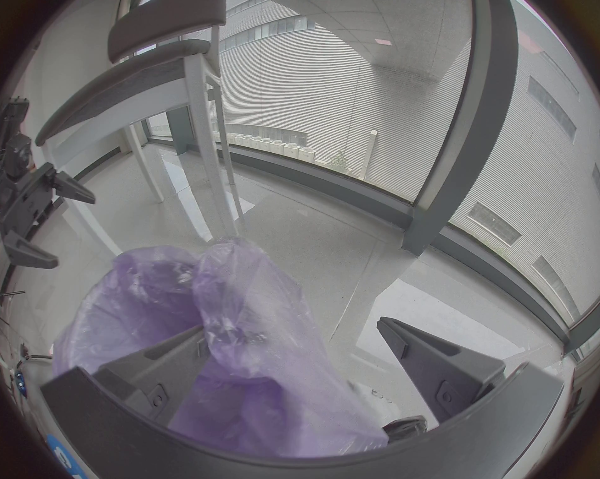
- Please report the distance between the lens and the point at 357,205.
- 537 mm
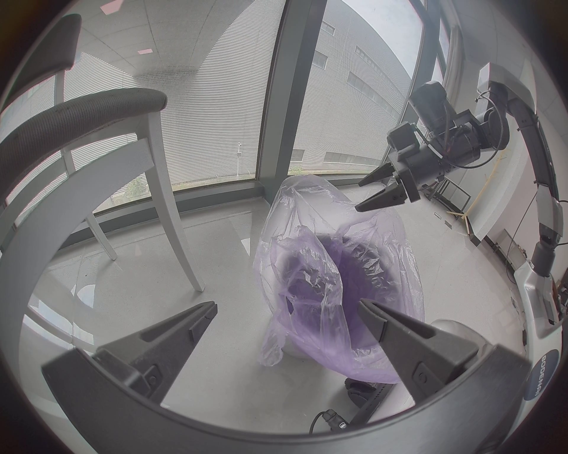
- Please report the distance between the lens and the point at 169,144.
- 454 mm
